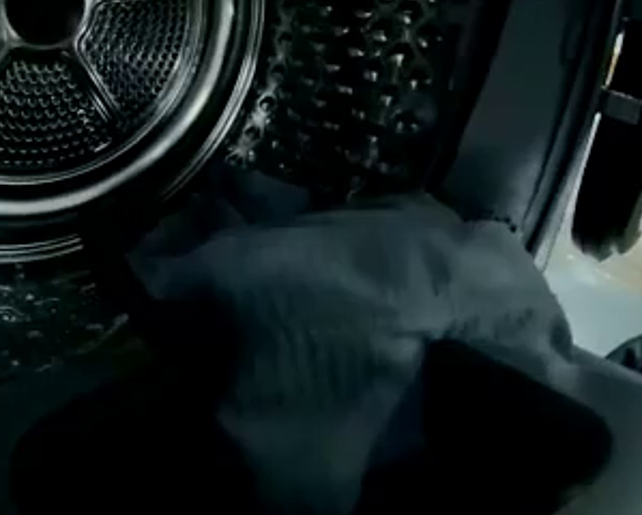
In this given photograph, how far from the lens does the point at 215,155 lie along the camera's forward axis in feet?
1.527

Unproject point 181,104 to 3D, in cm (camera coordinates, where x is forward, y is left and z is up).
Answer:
(40.2, 20.1, 21.2)

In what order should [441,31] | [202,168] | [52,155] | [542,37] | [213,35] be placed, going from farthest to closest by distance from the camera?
1. [202,168]
2. [213,35]
3. [52,155]
4. [441,31]
5. [542,37]

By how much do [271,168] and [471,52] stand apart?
29.5 cm

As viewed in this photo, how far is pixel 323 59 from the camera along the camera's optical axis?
1.196ft

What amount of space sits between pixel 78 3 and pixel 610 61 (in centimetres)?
50.5

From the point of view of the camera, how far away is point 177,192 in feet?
1.444

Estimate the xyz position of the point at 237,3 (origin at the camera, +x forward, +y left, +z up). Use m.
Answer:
(0.352, 0.119, 0.348)

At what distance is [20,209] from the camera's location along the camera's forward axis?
11.90 inches

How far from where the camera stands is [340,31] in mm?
335

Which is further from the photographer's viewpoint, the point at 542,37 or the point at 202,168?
the point at 202,168

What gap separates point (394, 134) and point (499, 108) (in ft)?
0.485

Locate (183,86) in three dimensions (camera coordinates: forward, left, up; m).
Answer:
(0.394, 0.198, 0.236)

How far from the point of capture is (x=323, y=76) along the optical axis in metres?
0.371

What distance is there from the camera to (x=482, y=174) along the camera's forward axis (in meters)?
0.211

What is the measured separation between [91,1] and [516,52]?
0.437 m

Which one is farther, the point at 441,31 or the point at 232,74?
the point at 232,74

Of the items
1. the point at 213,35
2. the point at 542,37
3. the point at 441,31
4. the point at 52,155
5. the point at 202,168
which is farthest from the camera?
the point at 202,168

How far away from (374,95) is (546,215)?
0.233m

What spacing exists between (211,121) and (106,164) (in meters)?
0.161

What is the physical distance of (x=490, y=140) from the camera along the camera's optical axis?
20.5cm

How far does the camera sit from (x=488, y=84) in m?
0.196

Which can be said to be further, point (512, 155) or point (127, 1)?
point (127, 1)
